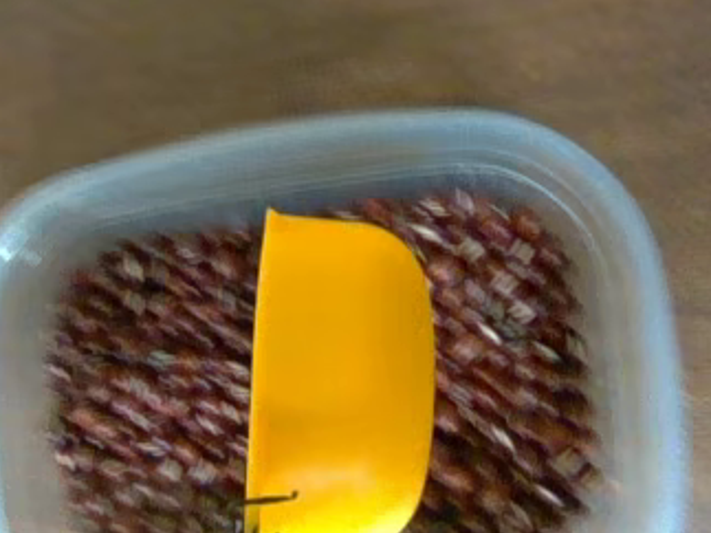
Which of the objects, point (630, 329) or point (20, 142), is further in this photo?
point (20, 142)

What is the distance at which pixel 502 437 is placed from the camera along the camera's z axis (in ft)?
0.576

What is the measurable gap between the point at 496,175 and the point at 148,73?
5.65 inches

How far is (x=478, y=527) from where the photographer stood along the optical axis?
174 millimetres

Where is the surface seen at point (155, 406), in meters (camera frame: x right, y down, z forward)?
(-0.054, 0.038, 0.187)

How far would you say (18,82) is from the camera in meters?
0.258

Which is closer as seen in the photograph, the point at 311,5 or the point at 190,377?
the point at 190,377

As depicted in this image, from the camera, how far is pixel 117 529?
183 mm

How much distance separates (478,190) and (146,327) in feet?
0.303

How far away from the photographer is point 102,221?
17.5 cm

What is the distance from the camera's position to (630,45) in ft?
0.729

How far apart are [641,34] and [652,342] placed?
0.116 metres

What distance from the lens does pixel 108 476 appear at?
0.605ft

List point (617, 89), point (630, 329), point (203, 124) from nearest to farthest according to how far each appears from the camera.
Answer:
point (630, 329) → point (617, 89) → point (203, 124)

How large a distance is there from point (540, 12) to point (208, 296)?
0.433 ft

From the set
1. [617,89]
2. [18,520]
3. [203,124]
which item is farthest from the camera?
[203,124]

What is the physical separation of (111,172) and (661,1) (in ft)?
0.540

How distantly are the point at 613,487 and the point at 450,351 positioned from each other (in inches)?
1.86

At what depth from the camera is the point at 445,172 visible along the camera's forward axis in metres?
0.164

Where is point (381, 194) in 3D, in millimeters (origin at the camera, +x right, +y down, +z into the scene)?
(6, -17, 176)

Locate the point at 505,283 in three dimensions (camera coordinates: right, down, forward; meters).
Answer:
(0.035, 0.004, 0.178)

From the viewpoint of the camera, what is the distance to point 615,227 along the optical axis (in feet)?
0.476

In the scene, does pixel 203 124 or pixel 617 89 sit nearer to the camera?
pixel 617 89
